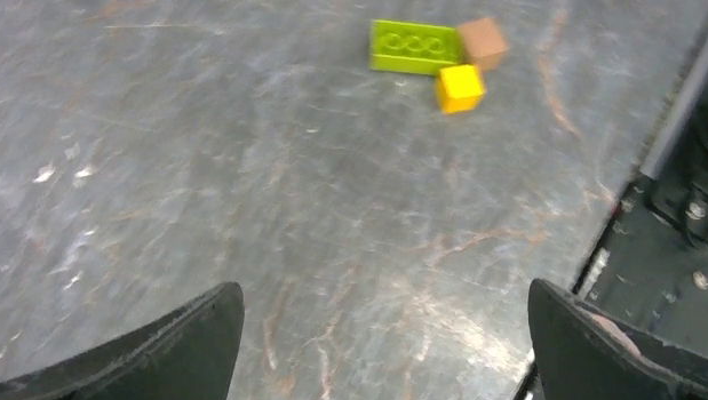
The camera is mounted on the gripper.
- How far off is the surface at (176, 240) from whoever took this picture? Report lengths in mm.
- Looks like 341 mm.
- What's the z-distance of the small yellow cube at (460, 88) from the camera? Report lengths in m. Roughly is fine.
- It's roughly 0.37 m from the lens.
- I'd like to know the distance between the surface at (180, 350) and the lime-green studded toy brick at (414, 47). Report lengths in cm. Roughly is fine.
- They're about 33 cm apart.
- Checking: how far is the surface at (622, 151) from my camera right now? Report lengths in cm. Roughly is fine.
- 39 cm, roughly.
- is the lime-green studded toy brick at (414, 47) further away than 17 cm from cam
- Yes.
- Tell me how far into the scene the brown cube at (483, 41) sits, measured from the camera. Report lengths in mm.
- Roughly 377 mm from the viewpoint.
